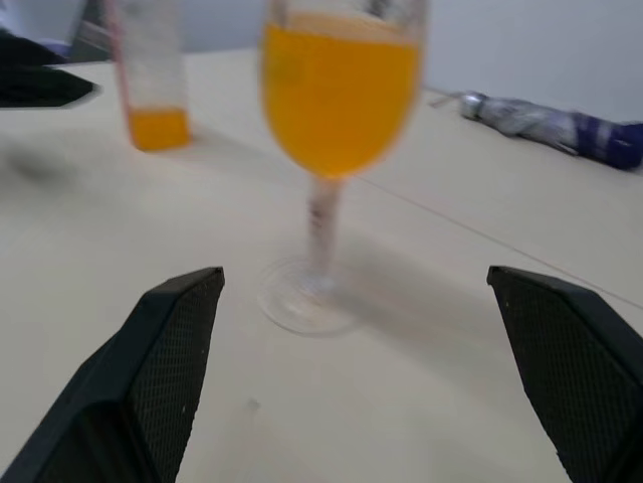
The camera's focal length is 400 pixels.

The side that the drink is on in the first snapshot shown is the left.
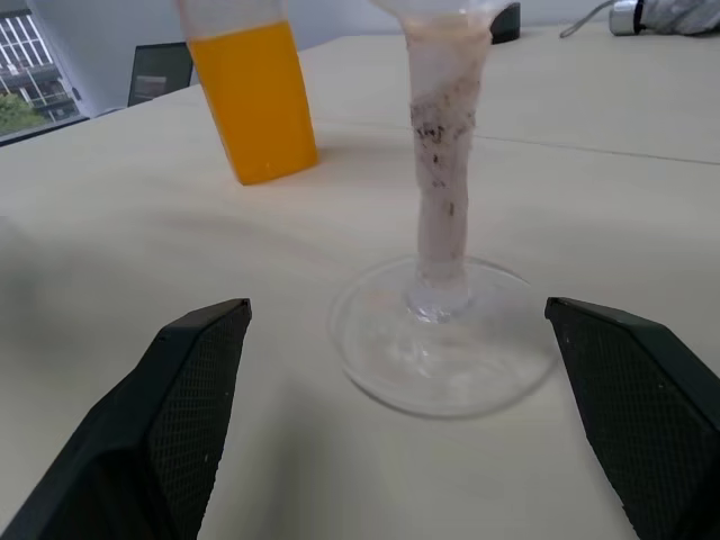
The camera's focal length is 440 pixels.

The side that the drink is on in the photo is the left.
